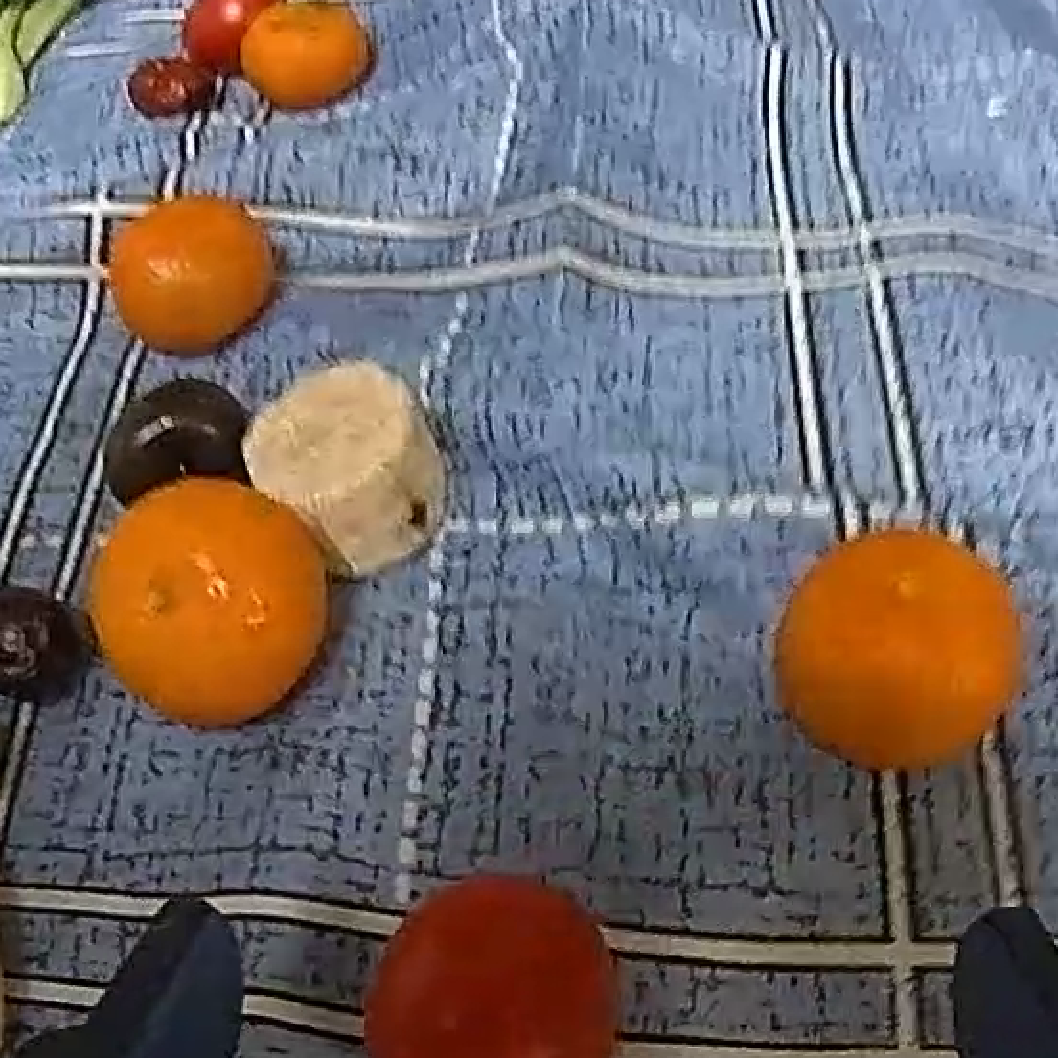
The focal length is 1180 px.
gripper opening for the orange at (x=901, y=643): 3 cm.
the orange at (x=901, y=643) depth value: 15 cm.
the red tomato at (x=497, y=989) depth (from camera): 13 cm.
